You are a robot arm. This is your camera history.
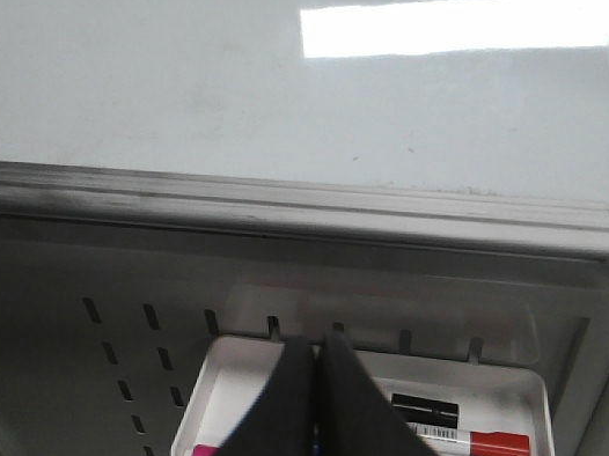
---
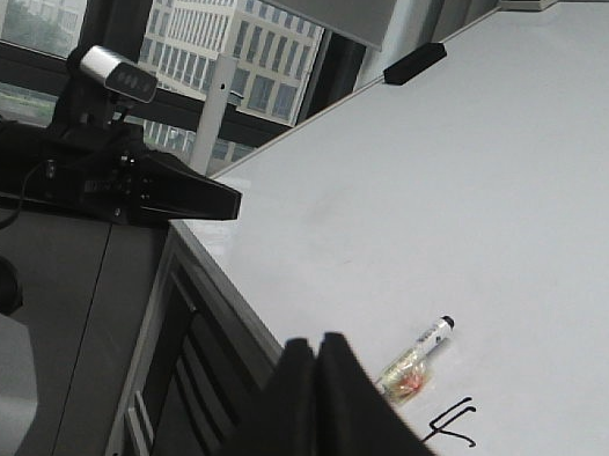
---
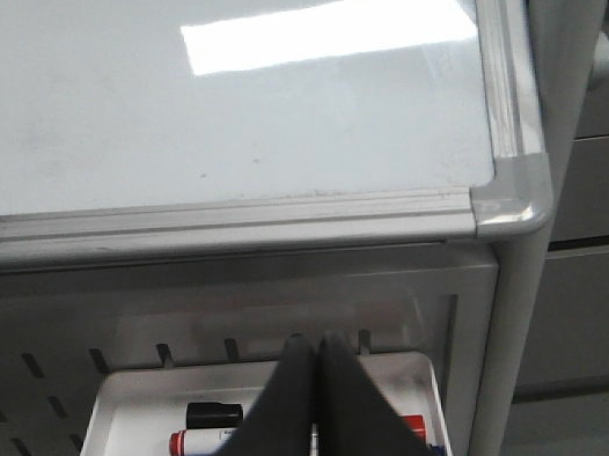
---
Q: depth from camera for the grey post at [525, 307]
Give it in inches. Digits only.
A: 12.0
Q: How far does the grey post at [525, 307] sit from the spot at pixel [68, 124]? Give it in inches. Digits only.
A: 9.5
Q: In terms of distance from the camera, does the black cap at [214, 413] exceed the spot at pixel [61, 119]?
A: yes
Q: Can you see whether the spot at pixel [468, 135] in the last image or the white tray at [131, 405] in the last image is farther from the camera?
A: white tray at [131, 405] in the last image
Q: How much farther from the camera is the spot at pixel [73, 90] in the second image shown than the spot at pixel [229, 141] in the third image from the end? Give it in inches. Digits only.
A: 6.4
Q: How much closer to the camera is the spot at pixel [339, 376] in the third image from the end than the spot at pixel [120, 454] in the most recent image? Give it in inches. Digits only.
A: 9.2
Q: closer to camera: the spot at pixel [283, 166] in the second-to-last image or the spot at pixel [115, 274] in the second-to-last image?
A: spot at pixel [283, 166] in the second-to-last image
